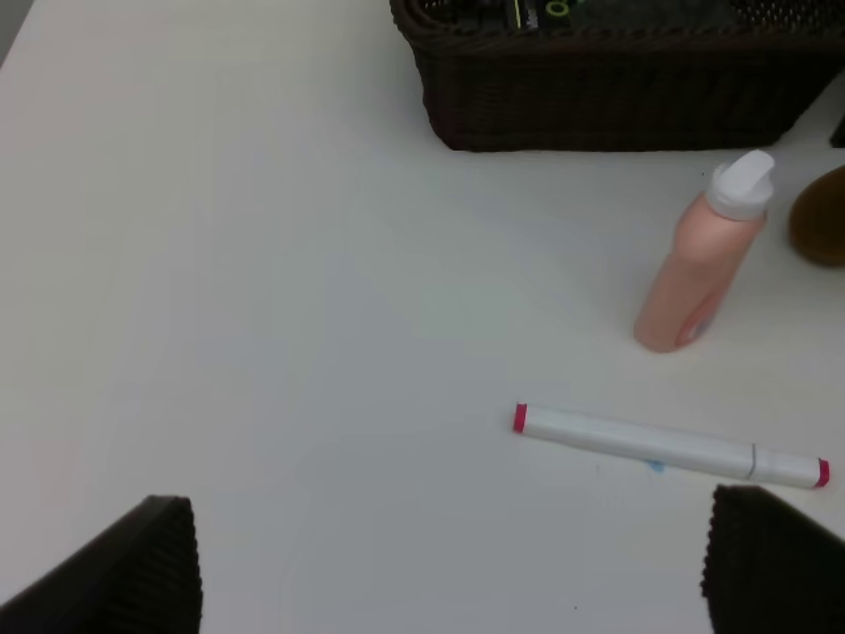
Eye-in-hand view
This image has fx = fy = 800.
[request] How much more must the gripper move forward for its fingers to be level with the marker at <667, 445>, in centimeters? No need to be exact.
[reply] 25
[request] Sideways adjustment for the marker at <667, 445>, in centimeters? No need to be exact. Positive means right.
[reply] 12
